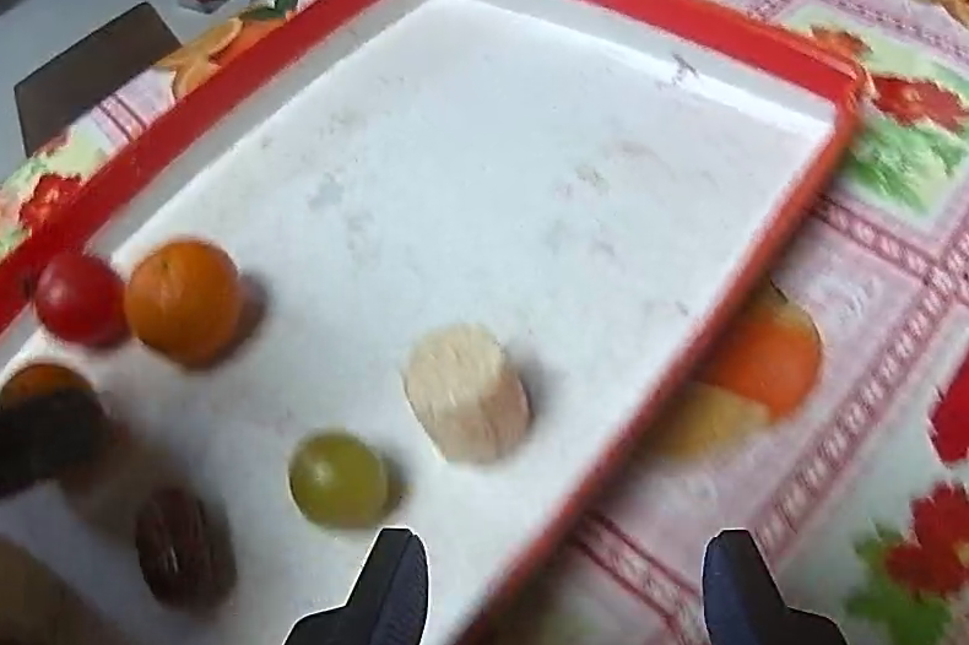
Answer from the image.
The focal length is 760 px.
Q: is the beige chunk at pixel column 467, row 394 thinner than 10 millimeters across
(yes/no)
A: No
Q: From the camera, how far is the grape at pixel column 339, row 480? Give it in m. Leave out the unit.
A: 0.160
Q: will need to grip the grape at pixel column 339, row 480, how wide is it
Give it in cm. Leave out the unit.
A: 2.3
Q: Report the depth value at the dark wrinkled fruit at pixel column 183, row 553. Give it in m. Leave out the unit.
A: 0.155
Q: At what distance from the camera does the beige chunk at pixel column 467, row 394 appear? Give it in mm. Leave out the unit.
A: 162
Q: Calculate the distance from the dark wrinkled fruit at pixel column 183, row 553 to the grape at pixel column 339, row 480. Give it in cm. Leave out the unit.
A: 4.3
